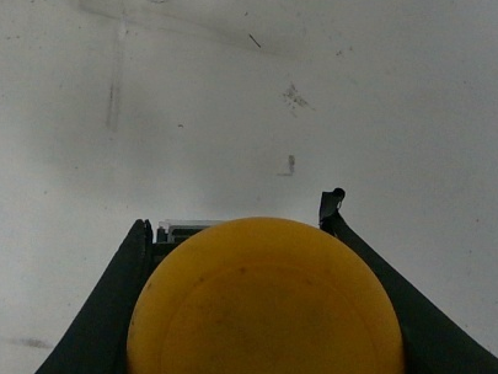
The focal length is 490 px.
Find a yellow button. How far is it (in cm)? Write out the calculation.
Pixel: (263, 311)
Endpoints: (134, 311), (394, 311)
Size in the image = 394 - 134 = 260 px
Physical size: about 3.6 cm
Depth = focal length * physical size / size in the image = 490 * 3.6 / 260 = 6.8 cm
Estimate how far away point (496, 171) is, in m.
0.186
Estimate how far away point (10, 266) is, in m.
0.171
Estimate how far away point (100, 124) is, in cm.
17.6
